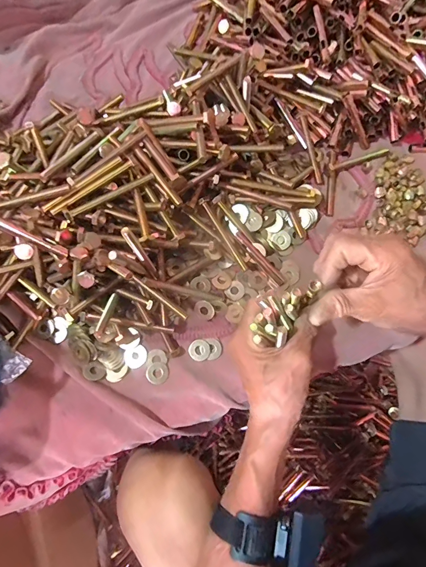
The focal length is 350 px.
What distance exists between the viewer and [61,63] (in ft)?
1.784

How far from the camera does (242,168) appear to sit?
453 millimetres

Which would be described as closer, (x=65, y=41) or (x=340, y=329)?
(x=340, y=329)

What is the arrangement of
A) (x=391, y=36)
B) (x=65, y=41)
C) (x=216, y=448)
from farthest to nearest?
1. (x=216, y=448)
2. (x=65, y=41)
3. (x=391, y=36)

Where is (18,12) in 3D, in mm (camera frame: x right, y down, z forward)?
(-326, -454, 584)

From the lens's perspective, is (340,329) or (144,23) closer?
(340,329)

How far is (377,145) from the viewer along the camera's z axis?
0.500m

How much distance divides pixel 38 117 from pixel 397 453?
741mm

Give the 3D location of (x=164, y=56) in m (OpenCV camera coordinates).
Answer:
(-0.077, -0.362, 0.556)

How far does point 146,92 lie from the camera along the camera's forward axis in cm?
52.8

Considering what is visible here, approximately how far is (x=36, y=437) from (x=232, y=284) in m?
0.277

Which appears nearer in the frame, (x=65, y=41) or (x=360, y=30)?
(x=360, y=30)

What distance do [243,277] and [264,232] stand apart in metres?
0.067

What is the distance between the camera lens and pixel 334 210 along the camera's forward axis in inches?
18.41

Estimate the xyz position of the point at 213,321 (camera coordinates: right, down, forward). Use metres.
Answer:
(0.000, 0.045, 0.416)

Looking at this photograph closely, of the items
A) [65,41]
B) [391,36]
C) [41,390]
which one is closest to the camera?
[41,390]

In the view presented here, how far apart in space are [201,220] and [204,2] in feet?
1.319

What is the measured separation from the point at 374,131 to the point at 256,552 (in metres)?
0.519

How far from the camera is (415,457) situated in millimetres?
493

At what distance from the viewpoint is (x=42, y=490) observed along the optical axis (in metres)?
0.379

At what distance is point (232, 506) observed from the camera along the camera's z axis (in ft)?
1.036

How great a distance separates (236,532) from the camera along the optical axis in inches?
11.89

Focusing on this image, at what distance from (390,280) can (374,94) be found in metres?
0.312
